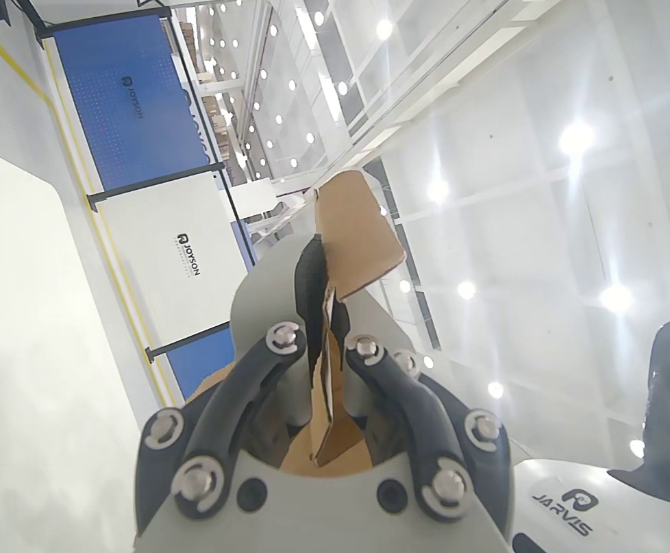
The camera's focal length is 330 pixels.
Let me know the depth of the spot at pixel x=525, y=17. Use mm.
3273 millimetres
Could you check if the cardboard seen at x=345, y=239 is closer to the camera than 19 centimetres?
yes
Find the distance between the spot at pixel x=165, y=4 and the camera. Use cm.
267.7 centimetres
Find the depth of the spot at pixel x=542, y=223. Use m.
4.046 metres
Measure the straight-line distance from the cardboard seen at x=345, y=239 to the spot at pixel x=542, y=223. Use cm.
473.4 centimetres
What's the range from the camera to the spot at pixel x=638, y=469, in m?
0.406 metres
